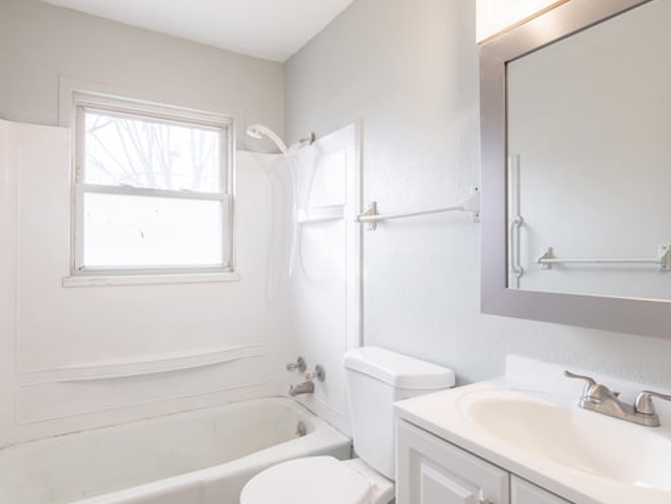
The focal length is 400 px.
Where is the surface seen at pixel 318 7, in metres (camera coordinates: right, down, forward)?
(-0.09, -1.24, 2.04)

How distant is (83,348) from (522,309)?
6.70ft

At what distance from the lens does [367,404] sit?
1517 millimetres

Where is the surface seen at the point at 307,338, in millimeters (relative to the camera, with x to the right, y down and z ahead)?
(-168, 514, 2368)

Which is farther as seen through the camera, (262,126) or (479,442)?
(262,126)

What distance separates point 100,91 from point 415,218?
177 cm

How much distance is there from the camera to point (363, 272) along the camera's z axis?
1.92m

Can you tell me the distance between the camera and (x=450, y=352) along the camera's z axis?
1.48 meters

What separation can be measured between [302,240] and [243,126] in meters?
0.82

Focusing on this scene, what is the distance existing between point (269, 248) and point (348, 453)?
4.18 ft

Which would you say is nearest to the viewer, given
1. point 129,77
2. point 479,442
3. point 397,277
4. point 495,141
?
point 479,442

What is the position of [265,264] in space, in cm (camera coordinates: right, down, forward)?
(-45, 8, 254)

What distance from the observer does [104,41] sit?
6.85 feet

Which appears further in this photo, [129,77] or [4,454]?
[129,77]

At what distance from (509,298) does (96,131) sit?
2199mm

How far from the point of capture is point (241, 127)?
2.48 meters

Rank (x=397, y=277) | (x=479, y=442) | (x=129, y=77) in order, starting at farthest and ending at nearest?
(x=129, y=77) → (x=397, y=277) → (x=479, y=442)

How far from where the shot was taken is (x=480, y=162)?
1.32m

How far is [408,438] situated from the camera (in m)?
1.06

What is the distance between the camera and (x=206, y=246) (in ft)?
7.99

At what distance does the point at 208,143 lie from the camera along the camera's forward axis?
2.47 m

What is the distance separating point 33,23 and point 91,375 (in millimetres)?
1775

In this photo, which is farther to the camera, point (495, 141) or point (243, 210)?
point (243, 210)
